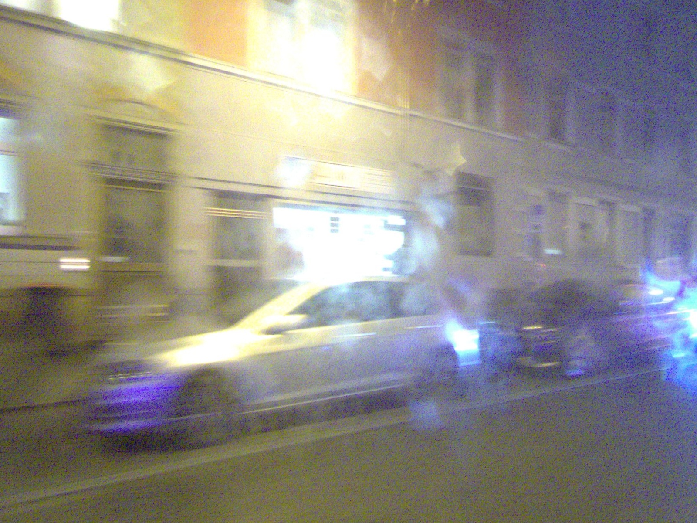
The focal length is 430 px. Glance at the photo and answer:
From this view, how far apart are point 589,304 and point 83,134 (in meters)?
8.56

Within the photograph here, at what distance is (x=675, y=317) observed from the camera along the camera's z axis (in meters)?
7.21

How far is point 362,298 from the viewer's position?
4.59 m

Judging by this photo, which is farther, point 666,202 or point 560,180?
point 666,202

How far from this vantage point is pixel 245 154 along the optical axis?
8.58m

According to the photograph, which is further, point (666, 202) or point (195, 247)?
point (666, 202)

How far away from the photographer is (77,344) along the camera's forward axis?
23.7ft

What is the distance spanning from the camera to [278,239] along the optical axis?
9017mm

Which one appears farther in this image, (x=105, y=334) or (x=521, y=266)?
(x=521, y=266)

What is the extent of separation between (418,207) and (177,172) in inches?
212

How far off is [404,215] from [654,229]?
11.1m

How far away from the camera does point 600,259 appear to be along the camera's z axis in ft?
45.7

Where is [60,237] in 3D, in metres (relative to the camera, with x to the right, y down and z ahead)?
(-4.62, -0.37, 7.29)

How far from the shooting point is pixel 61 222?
7323 mm

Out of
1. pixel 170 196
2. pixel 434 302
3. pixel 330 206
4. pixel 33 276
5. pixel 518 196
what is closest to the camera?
pixel 434 302

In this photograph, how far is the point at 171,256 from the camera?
807cm

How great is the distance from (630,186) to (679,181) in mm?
3571

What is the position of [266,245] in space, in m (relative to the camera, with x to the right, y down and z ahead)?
(-1.65, -0.32, 8.90)

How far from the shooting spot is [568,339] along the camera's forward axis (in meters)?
5.91

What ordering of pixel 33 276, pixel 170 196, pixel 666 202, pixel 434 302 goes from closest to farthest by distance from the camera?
pixel 434 302, pixel 33 276, pixel 170 196, pixel 666 202

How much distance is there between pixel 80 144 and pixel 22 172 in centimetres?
92

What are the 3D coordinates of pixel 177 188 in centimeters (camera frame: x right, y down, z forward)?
(-309, -129, 810)

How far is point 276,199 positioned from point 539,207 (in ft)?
22.5
